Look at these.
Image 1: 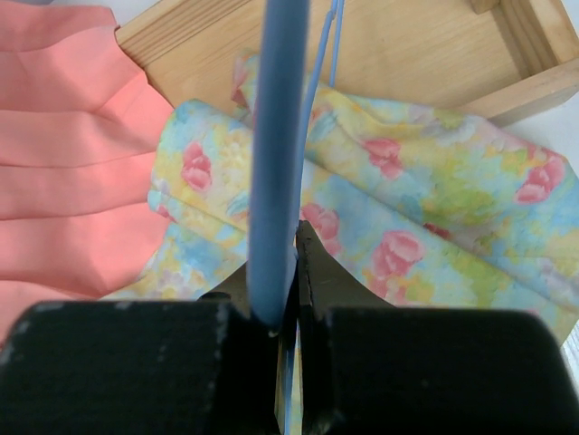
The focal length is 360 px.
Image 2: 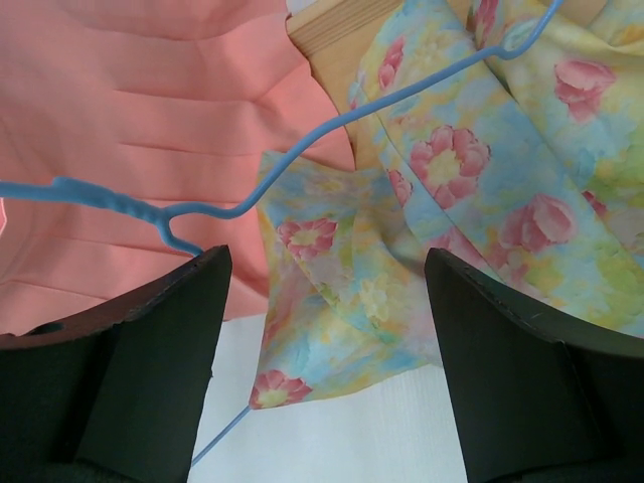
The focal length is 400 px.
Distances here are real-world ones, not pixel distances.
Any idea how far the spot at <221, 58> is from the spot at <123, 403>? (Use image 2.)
about 34.9 cm

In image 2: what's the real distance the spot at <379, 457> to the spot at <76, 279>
about 31.0 cm

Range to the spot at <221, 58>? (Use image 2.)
about 35.7 cm

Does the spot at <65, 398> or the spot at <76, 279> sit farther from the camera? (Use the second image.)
the spot at <76, 279>

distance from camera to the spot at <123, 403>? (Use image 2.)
about 7.9 cm

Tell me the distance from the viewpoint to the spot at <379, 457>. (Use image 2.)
about 36.9 cm

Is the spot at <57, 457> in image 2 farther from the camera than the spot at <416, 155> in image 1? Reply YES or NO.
NO

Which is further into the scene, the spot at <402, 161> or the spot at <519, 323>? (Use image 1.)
the spot at <402, 161>

